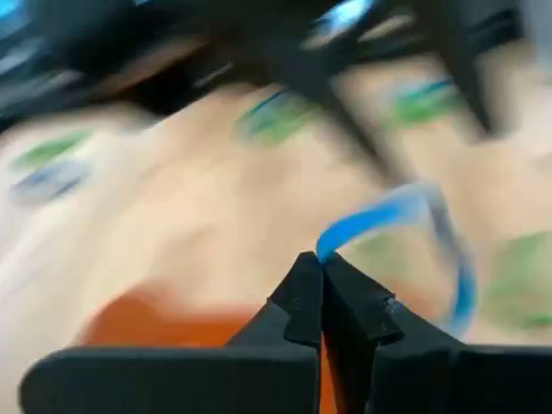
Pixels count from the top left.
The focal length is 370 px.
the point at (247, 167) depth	36.7 centimeters
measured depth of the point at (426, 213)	27.7 centimeters
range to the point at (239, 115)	45.6 centimeters
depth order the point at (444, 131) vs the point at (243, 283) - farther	the point at (444, 131)
